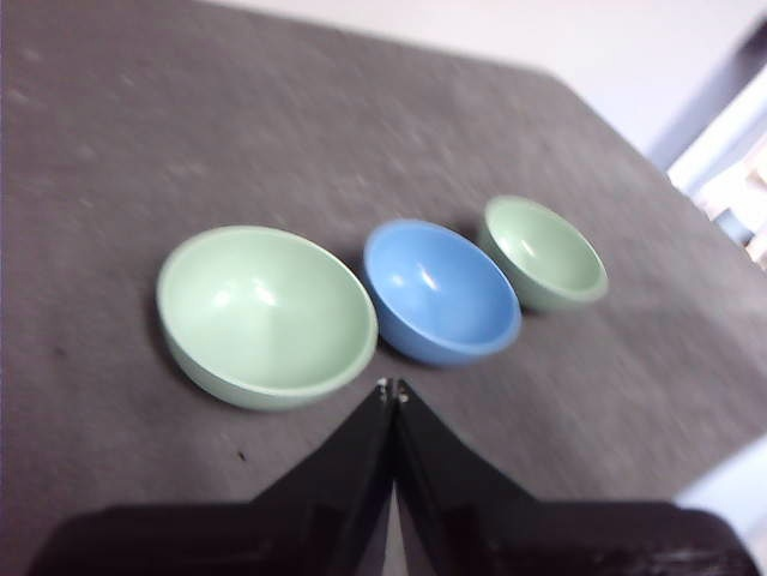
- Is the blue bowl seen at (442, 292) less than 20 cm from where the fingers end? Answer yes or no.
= no
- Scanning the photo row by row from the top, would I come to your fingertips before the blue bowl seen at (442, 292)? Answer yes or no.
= no
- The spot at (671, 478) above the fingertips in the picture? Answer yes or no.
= no
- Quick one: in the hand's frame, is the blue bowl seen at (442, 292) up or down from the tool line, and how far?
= 10.3 cm down
